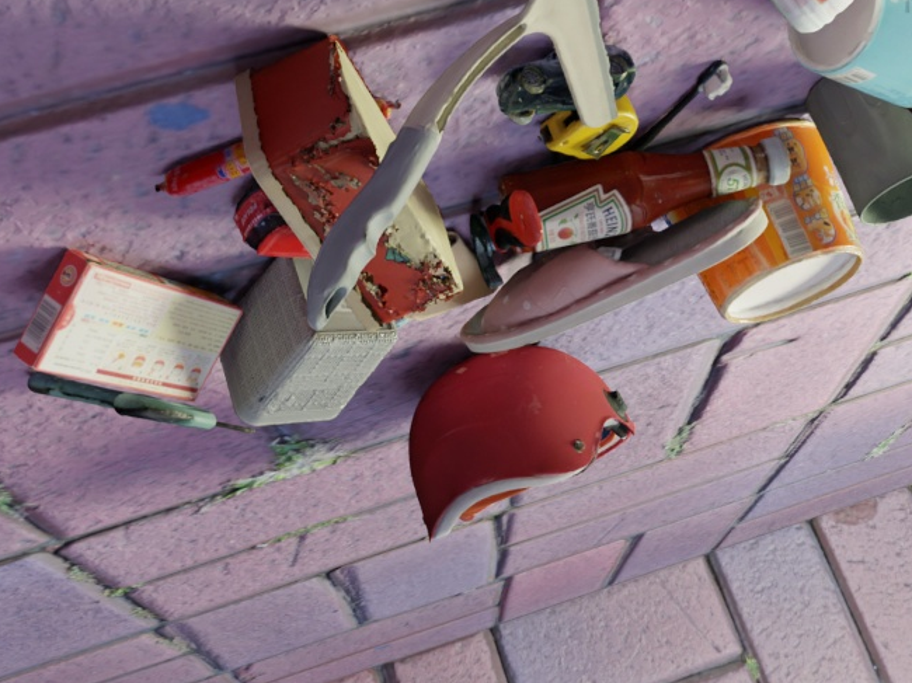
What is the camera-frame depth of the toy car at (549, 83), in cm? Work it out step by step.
Opposite edges: (497, 101), (634, 63)
Physical size across the line of sight ≈ 8.8 cm
Size in pixels = √((634 - 497)² + (101 - 63)²) = 142 px
Focal length ≈ 1290 px
Depth = focal length × physical size / size in pixels = 1290 × 8.8 / 142 = 79.9 cm
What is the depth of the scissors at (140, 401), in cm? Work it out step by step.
Opposite edges: (27, 383), (253, 430)
Physical size across the line of sight ≈ 16.5 cm
Size in pixels = √((253 - 27)² + (430 - 383)²) = 231 px
Depth = focal length × physical size / size in pixels = 1290 × 16.5 / 231 = 92.1 cm
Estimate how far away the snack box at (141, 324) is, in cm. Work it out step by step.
Opposite edges: (38, 304), (215, 362)
Physical size across the line of sight ≈ 12.6 cm
Size in pixels = √((215 - 38)² + (362 - 304)²) = 186 px
Depth = focal length × physical size / size in pixels = 1290 × 12.6 / 186 = 87.4 cm
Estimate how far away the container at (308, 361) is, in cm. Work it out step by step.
Opposite edges: (356, 294), (251, 425)
Physical size across the line of sight ≈ 12.4 cm
Size in pixels = √((356 - 251)² + (425 - 294)²) = 168 px
Depth = focal length × physical size / size in pixels = 1290 × 12.4 / 168 = 95.2 cm
